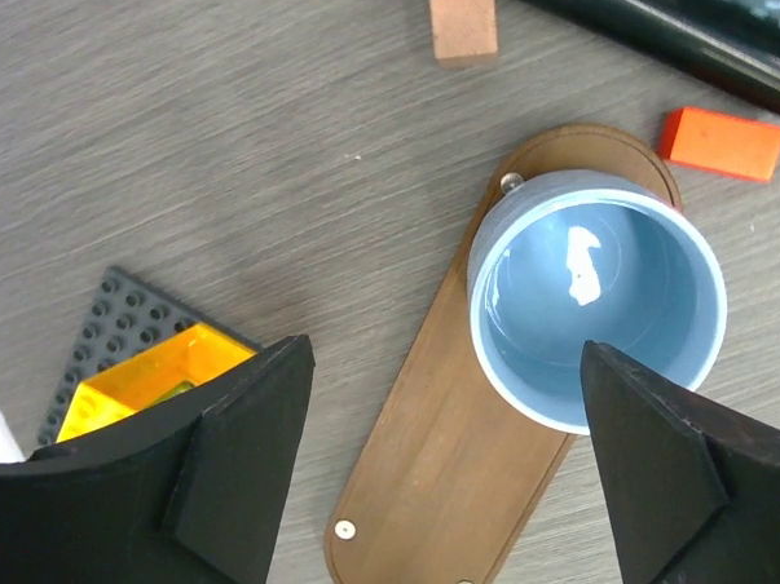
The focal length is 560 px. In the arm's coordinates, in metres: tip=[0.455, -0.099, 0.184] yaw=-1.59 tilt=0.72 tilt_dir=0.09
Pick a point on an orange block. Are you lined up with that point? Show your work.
Orange block: at (730, 145)
Going straight down, the gripper lands at: (470, 269)
Gap right in the image ≈ 0.124 m
Gap up in the image ≈ 0.061 m
Image right, in the arm's axes = (cos(yaw), sin(yaw)) = (cos(-1.59), sin(-1.59)) = (-0.019, -1.000)
Image up, in the arm's axes = (-sin(yaw), cos(yaw)) = (1.000, -0.019)
Move = gap right × image right + gap up × image up = 0.124 × (-0.019, -1.000) + 0.061 × (1.000, -0.019) = (0.059, -0.125) m
Goal = tip + move = (0.455, -0.099) + (0.059, -0.125) = (0.514, -0.224) m
Distance to move = √(0.059² + (-0.125)²) = 0.138 m
Lined up (within 0.02 m)? 0.138 ≥ 0.02, so no
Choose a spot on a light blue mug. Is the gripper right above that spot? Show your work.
Light blue mug: at (593, 264)
Going straight down, the gripper lands at: (470, 269)
Gap right in the image ≈ 0.061 m
Gap up in the image ≈ 0.003 m
Image right, in the arm's axes = (cos(yaw), sin(yaw)) = (cos(-1.59), sin(-1.59)) = (-0.019, -1.000)
Image up, in the arm's axes = (-sin(yaw), cos(yaw)) = (1.000, -0.019)
Move = gap right × image right + gap up × image up = 0.061 × (-0.019, -1.000) + 0.003 × (1.000, -0.019) = (0.002, -0.061) m
Goal = tip + move = (0.455, -0.099) + (0.002, -0.061) = (0.457, -0.160) m
Distance to move = √(0.002² + (-0.061)²) = 0.061 m
Lined up (within 0.02 m)? 0.061 ≥ 0.02, so no
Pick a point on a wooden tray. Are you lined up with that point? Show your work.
Wooden tray: at (459, 460)
Going straight down, the gripper lands at: (470, 269)
Gap right in the image ≈ -0.005 m
Gap up in the image ≈ -0.108 m
Image right, in the arm's axes = (cos(yaw), sin(yaw)) = (cos(-1.59), sin(-1.59)) = (-0.019, -1.000)
Image up, in the arm's axes = (-sin(yaw), cos(yaw)) = (1.000, -0.019)
Move = gap right × image right + gap up × image up = -0.005 × (-0.019, -1.000) + (-0.108) × (1.000, -0.019) = (-0.108, 0.007) m
Goal = tip + move = (0.455, -0.099) + (-0.108, 0.007) = (0.347, -0.092) m
Distance to move = √((-0.108)² + 0.007²) = 0.108 m
Lined up (within 0.02 m)? 0.108 ≥ 0.02, so no
